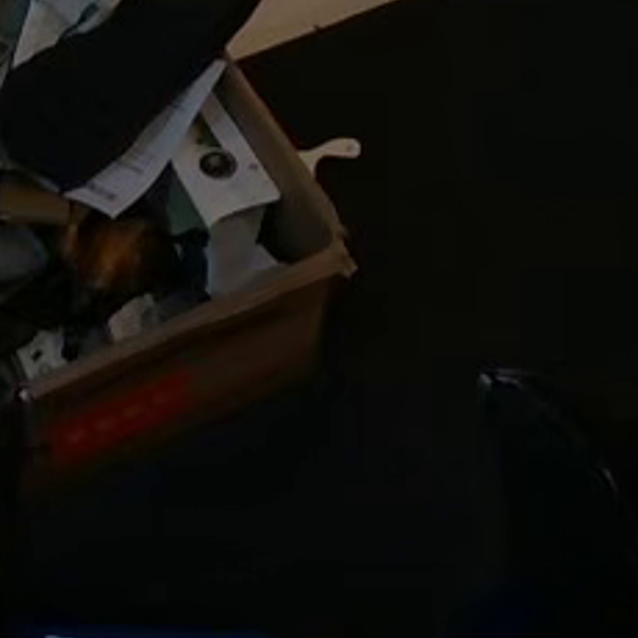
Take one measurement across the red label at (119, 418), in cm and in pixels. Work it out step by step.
True size: about 9.1 cm
Endpoints: (51, 450), (190, 386)
Apparent size = sqrt((190 - 51)^2 + (450 - 386)^2) = 153 px
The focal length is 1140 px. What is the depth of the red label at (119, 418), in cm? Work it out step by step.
Depth = focal length * true size / apparent size = 1140 * 9.1 / 153 = 67.8 cm
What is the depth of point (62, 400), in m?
0.610
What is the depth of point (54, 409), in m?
0.621
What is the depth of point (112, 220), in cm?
68.5
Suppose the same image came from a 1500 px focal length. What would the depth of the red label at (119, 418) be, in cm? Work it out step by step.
Depth = focal length * true size / apparent size = 1500 * 9.1 / 153 = 89.2 cm
